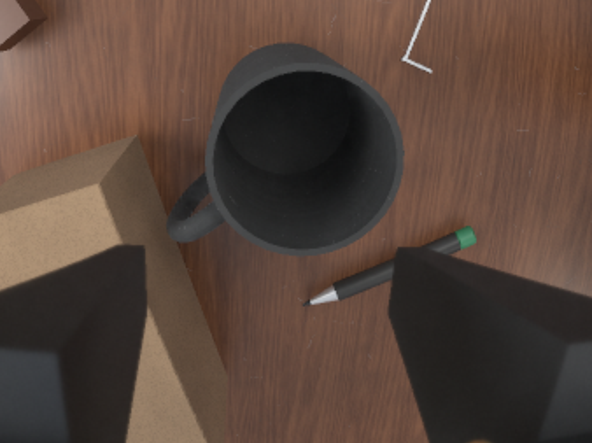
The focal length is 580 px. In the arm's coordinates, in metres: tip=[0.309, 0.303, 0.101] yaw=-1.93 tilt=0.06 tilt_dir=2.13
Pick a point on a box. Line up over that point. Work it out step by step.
Box: pixel (83, 225)
Where the gripper would land: (255, 117)
Error right in the image ≈ -0.075 m
Error up in the image ≈ -0.030 m
Image right, in the arm's axes = (cos(yaw), sin(yaw)) = (cos(-1.93), sin(-1.93)) = (-0.352, -0.936)
Image up, in the arm's axes = (-sin(yaw), cos(yaw)) = (0.936, -0.352)
Move = error right × image right + error up × image up = -0.075 × (-0.352, -0.936) + (-0.030) × (0.936, -0.352) = (-0.002, 0.081) m
Goal = tip + move = (0.309, 0.303) + (-0.002, 0.081) = (0.307, 0.384) m
Distance to move = √((-0.002)² + 0.081²) = 0.081 m
Lined up to begin with (within 0.02 m)? 0.081 ≥ 0.02, so no
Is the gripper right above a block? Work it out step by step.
Block: pixel (2, 14)
Where the gripper would land: (255, 117)
Error right in the image ≈ -0.132 m
Error up in the image ≈ 0.059 m
Image right, in the arm's axes = (cos(yaw), sin(yaw)) = (cos(-1.93), sin(-1.93)) = (-0.352, -0.936)
Image up, in the arm's axes = (-sin(yaw), cos(yaw)) = (0.936, -0.352)
Move = error right × image right + error up × image up = -0.132 × (-0.352, -0.936) + 0.059 × (0.936, -0.352) = (0.102, 0.103) m
Goal = tip + move = (0.309, 0.303) + (0.102, 0.103) = (0.411, 0.406) m
Distance to move = √(0.102² + 0.103²) = 0.145 m
Lined up (within 0.02 m)? 0.145 ≥ 0.02, so no
